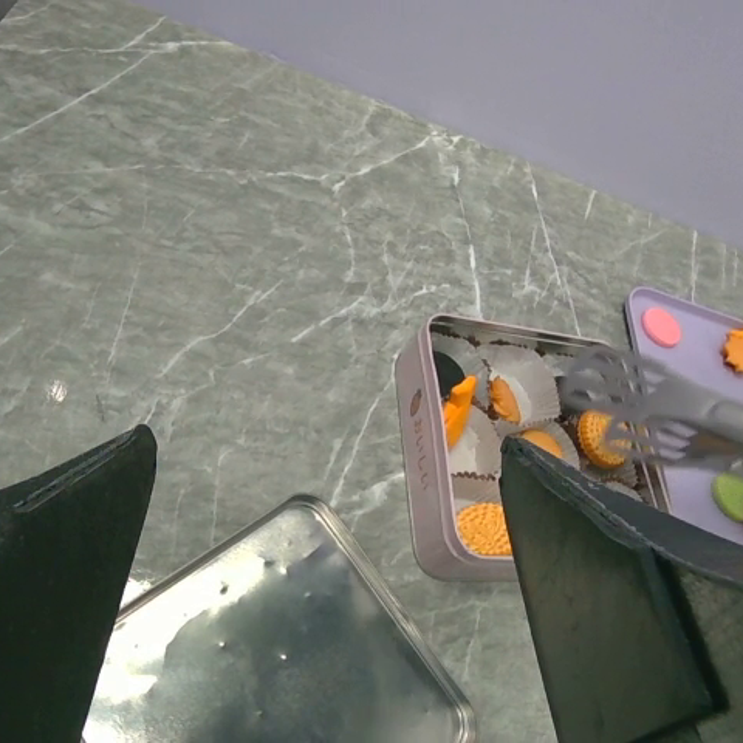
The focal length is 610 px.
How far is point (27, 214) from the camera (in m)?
0.439
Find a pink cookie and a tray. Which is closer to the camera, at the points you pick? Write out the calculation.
Pink cookie: at (663, 328), depth ≈ 61.6 cm
Tray: at (277, 641), depth ≈ 35.5 cm
Comparison: 35.5 < 61.6
Closer to the camera: tray
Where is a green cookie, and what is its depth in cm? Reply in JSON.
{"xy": [731, 491], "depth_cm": 52.9}
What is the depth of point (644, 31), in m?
0.569
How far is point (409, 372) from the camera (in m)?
0.456
